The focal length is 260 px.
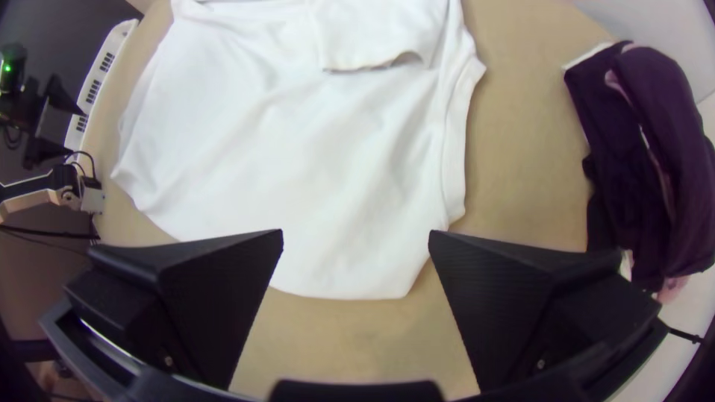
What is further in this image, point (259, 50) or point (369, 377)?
point (259, 50)

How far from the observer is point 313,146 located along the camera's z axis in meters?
0.235

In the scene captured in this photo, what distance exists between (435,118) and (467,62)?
78 millimetres

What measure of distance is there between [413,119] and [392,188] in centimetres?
6.6

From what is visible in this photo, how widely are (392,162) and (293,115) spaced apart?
0.108m

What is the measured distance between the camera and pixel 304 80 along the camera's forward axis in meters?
0.245

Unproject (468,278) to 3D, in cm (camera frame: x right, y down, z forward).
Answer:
(3.8, 2.8, 8.0)

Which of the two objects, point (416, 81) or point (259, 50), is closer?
point (416, 81)

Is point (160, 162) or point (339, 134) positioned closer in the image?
point (339, 134)

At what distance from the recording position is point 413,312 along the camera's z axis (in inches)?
9.27

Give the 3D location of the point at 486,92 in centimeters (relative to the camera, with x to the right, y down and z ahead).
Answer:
(13.9, -11.3, 23.2)

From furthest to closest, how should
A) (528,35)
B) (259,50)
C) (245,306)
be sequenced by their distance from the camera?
(259,50) > (528,35) > (245,306)

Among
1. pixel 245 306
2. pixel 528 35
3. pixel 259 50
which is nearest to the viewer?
pixel 245 306

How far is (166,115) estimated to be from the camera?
12.45 inches

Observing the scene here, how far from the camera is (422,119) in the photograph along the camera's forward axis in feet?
0.733

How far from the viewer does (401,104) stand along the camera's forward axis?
0.227m

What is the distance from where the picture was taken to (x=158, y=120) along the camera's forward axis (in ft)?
1.051

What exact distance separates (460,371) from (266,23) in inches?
20.26

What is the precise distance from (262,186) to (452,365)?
278mm

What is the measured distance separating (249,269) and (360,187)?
156 mm

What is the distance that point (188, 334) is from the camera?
4.9 centimetres

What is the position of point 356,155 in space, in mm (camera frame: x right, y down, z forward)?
(-1, -40, 226)

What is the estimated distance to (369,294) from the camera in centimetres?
22.1
